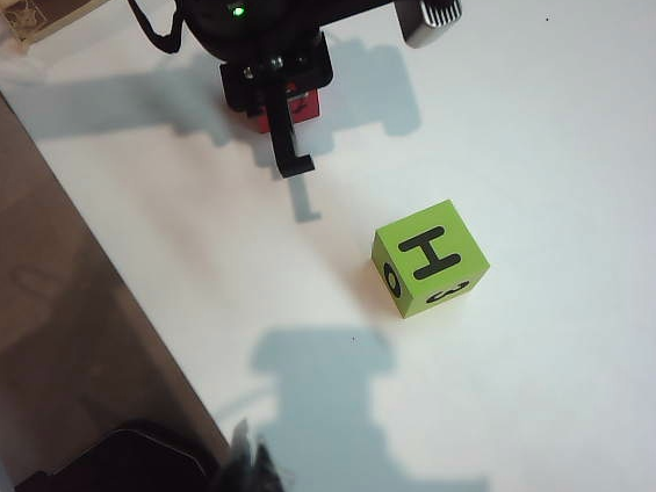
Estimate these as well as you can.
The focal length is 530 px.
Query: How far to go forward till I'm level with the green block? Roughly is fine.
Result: 8 inches
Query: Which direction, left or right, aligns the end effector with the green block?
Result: right
